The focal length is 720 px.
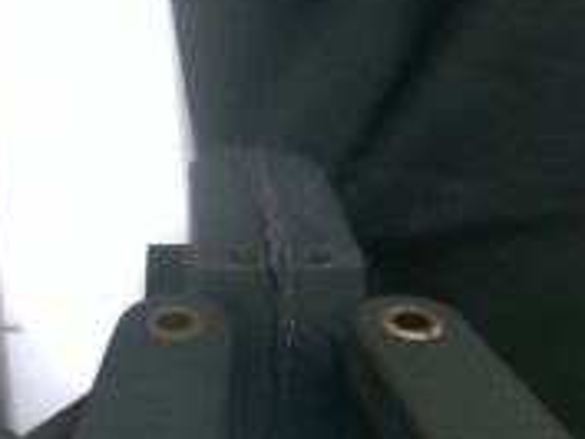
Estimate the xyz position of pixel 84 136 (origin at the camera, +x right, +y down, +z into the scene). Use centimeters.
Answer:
(-4.3, -1.7, 14.3)

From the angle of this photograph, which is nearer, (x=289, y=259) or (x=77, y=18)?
(x=289, y=259)

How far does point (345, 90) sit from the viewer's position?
143 millimetres

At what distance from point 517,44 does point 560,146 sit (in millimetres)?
32

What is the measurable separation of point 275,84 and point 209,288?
3.08 inches

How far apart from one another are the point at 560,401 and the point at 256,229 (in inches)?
2.23

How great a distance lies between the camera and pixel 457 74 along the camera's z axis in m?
0.151

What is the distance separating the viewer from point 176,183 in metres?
0.140

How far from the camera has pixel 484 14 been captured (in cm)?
15.9

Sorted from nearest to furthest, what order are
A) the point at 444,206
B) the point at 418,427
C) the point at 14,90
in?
the point at 418,427, the point at 444,206, the point at 14,90

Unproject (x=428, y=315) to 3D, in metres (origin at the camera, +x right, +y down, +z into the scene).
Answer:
(0.013, 0.009, 0.074)

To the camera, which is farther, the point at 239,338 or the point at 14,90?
the point at 14,90

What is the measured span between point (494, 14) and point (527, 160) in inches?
1.71

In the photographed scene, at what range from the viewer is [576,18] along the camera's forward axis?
0.160 m

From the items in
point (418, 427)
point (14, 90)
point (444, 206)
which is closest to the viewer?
point (418, 427)

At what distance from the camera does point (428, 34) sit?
0.157 m

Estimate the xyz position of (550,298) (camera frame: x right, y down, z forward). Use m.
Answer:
(0.039, 0.012, 0.118)

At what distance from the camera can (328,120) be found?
13.9 cm

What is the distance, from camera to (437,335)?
0.071 meters

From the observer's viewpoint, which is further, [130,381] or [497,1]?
[497,1]

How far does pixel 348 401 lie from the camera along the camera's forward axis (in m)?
0.079

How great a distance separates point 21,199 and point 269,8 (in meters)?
0.068

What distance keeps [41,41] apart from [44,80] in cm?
1.1
